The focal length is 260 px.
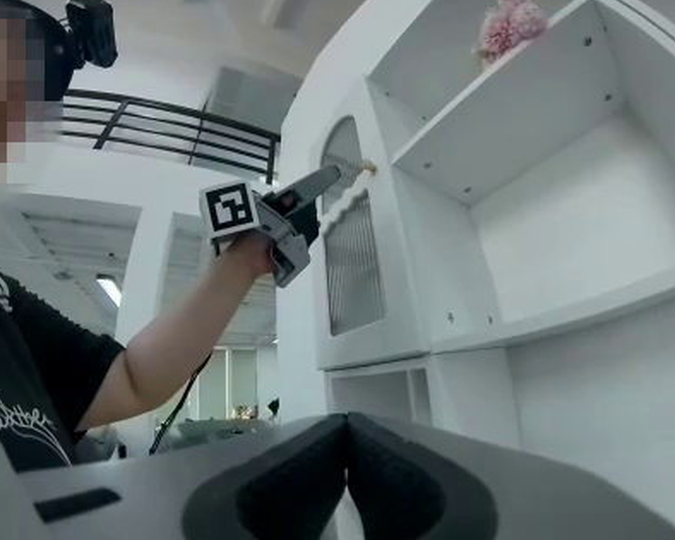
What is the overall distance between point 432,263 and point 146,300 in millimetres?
1575

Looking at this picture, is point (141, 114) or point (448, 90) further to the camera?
point (141, 114)

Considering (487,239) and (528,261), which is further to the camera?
(487,239)

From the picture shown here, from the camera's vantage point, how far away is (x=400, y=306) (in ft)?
1.14

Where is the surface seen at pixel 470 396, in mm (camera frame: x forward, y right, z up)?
(312, 186, -177)

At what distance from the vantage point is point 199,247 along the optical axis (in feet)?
7.83

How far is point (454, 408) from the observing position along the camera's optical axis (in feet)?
0.95

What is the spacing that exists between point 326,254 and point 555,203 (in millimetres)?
469

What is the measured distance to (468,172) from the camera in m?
0.44

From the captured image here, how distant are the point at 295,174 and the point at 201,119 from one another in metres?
1.45

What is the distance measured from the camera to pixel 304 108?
1.92 metres

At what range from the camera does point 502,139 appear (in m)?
0.37

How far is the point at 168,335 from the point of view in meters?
0.29

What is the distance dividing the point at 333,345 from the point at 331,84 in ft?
5.41

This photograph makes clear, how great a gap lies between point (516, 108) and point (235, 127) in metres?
2.75

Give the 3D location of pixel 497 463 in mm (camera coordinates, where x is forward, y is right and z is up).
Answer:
(57, 48, -57)

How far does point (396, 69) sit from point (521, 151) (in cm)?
35.6

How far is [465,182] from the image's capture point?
0.47m

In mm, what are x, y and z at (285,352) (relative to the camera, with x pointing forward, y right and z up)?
(1462, -311, -483)

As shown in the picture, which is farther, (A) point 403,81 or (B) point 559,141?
(A) point 403,81

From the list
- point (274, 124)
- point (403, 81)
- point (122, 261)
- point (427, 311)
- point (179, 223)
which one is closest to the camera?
point (427, 311)

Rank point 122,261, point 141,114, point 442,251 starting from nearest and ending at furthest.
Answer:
point 442,251
point 141,114
point 122,261

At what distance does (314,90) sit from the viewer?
5.809 ft
